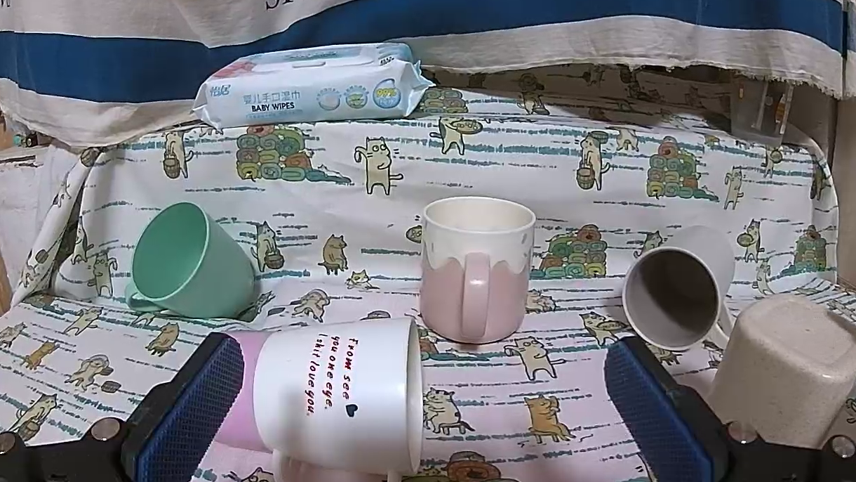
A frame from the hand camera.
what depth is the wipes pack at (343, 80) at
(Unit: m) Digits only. 0.351
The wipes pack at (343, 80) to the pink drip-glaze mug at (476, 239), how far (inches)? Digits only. 7.1
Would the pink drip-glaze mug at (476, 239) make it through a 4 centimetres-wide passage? no
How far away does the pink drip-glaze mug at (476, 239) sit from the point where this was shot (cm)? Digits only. 27.7
